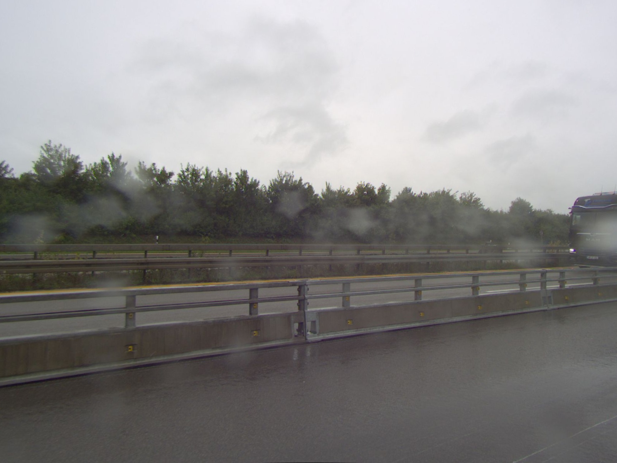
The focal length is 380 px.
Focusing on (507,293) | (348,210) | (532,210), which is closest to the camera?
(507,293)

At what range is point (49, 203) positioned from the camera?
102 feet

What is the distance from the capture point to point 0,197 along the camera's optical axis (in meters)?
30.0

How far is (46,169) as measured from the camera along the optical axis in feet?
105

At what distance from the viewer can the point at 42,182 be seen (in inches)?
1286

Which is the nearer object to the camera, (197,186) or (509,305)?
(509,305)

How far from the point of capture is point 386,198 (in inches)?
1943

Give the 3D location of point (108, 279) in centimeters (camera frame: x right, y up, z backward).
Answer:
(-572, -132, -1095)

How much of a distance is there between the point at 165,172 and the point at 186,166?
231 centimetres

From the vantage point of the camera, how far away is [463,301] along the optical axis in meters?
7.09

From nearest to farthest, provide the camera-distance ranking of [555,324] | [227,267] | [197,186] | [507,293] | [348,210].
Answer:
[507,293], [555,324], [227,267], [197,186], [348,210]

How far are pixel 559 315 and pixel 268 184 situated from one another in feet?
118

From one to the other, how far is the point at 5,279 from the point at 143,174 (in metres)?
26.6

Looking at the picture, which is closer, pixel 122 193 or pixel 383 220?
pixel 122 193

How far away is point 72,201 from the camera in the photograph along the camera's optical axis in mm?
32506

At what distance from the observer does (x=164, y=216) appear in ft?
117

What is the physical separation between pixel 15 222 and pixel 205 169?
1606 cm

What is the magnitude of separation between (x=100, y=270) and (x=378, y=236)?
39922mm

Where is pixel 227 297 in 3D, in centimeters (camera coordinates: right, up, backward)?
(-184, -144, -866)

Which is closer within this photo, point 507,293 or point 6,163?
point 507,293

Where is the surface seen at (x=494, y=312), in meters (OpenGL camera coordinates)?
(3.65, -1.53, -7.39)

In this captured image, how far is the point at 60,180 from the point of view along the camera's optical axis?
32.5m

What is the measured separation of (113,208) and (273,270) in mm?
26823
